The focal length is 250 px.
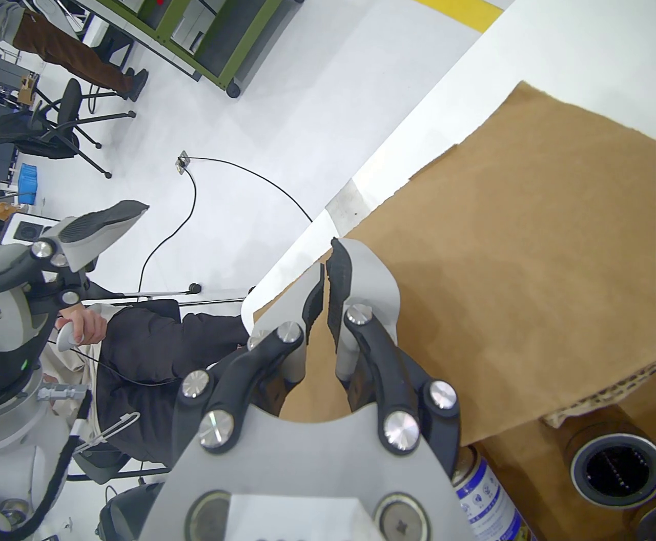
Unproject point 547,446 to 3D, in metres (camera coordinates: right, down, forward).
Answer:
(0.195, 0.153, 0.179)

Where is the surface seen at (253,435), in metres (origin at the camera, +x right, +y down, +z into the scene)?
(-0.016, 0.045, 0.063)

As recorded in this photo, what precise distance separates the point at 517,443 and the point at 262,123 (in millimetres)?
1422

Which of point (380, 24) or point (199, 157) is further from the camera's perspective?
point (199, 157)

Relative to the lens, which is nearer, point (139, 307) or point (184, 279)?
point (139, 307)

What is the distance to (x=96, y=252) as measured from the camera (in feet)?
0.405

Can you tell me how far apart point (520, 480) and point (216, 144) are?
1670mm

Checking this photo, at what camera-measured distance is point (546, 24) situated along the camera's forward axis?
7.20 inches

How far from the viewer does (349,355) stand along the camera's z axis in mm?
89

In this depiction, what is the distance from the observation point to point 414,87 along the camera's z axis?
33.52 inches

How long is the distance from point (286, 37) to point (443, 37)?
781 millimetres

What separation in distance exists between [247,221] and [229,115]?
65.7 centimetres

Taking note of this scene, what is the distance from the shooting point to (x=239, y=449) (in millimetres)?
61

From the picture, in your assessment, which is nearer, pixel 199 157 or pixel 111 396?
pixel 111 396

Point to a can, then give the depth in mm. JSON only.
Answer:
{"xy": [484, 494], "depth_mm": 156}

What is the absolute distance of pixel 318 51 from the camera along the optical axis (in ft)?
3.538

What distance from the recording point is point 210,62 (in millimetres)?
1216

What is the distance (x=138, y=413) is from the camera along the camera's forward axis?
23.52 inches

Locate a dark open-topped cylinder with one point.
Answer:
(610,466)
